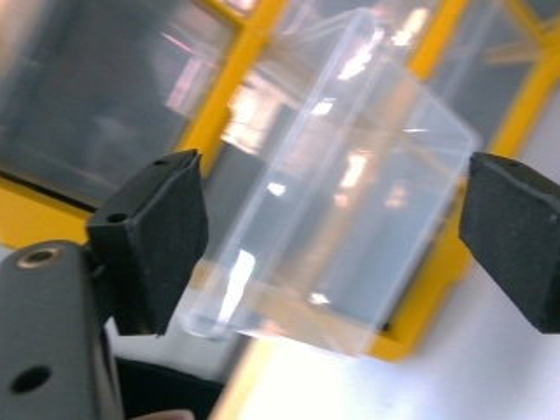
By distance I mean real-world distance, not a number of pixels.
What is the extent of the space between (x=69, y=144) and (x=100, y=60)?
0.042 metres

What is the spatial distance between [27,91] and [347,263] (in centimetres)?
18.5

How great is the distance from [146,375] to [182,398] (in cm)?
13.6

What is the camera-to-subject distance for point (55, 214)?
7.04 inches

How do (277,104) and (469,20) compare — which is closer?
(277,104)

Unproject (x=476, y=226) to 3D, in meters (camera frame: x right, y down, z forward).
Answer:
(0.056, 0.005, 0.104)

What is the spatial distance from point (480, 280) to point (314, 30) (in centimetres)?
20.6

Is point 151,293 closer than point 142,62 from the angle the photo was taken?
Yes

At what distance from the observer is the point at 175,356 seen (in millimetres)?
1164

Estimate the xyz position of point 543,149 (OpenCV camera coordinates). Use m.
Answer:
(0.191, -0.044, 0.259)

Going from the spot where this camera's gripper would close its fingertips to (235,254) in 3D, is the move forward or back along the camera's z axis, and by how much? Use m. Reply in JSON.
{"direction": "forward", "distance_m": 0.020}

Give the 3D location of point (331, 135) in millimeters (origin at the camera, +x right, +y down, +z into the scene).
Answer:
(18, -25, 128)

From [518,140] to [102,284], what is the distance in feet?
0.963

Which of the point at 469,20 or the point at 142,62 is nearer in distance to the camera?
the point at 142,62

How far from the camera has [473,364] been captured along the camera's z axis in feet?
0.777

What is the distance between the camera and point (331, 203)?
23.1 cm

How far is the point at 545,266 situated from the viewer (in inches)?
2.96

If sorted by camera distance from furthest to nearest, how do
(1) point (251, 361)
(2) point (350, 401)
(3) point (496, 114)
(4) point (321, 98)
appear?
1. (1) point (251, 361)
2. (2) point (350, 401)
3. (3) point (496, 114)
4. (4) point (321, 98)

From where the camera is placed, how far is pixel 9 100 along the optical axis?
0.174m

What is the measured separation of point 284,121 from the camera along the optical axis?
21.4 centimetres

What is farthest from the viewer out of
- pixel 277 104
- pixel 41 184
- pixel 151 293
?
pixel 277 104

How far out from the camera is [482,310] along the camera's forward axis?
248mm

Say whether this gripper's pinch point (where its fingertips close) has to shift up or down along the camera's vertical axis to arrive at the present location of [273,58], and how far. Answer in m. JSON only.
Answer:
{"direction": "up", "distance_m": 0.075}

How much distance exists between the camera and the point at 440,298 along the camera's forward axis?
0.271 meters

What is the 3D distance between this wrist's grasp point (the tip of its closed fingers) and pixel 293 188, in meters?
0.022

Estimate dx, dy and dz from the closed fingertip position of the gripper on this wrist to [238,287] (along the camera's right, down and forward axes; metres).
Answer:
(-0.027, 0.031, 0.024)

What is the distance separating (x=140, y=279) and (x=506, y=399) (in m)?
0.230
